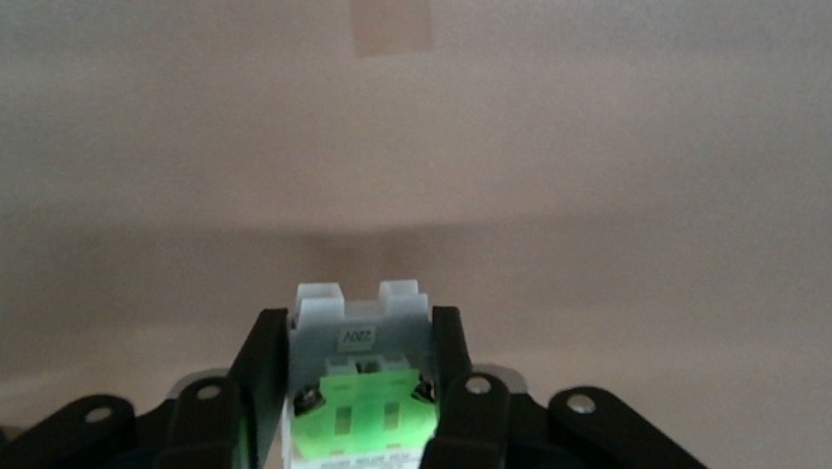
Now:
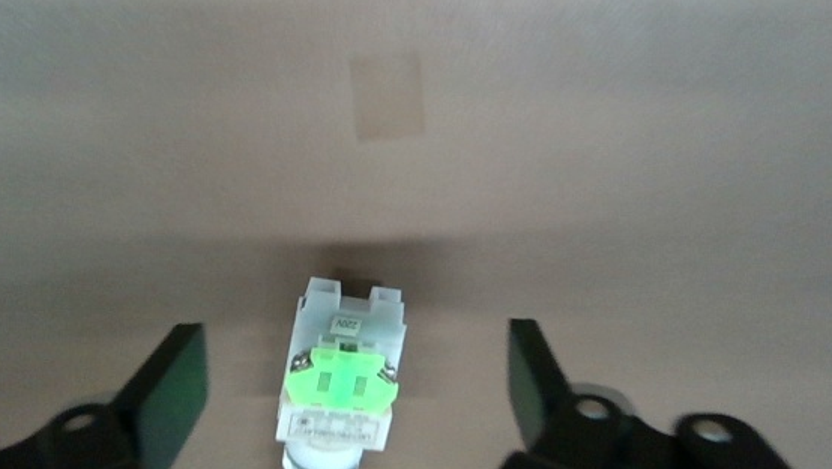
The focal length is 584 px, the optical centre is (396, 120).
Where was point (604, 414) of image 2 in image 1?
on the gripper
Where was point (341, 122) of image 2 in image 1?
[338, 34]
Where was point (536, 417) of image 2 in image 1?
on the gripper
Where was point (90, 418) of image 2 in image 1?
on the gripper
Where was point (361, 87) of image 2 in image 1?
out of view
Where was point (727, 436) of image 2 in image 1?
on the gripper
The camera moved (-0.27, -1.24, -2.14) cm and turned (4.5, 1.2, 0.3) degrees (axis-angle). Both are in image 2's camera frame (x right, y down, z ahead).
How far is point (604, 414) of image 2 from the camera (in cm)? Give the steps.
Match in image 1: it moves with the camera, so can't triangulate
Depth ≈ 10.5 cm
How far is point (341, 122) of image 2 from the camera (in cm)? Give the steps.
Match in image 1: (338, 34)
Lens distortion: small
Without the rotation = (338, 34) rotated by (-4.5, -1.2, -0.3) degrees = (326, 81)
Disparity in y = 81 − 122 = -41 px
Pixels from centre = 81 − 120 = -39 px
Depth = (focal length × move down − pixels from centre × move ahead) / disparity = (584 × (-1.24) − (-39) × (-2.14)) / (-41) = (-724.16 − 83.46) / (-41) = -807.62 / (-41) = 19.7 cm
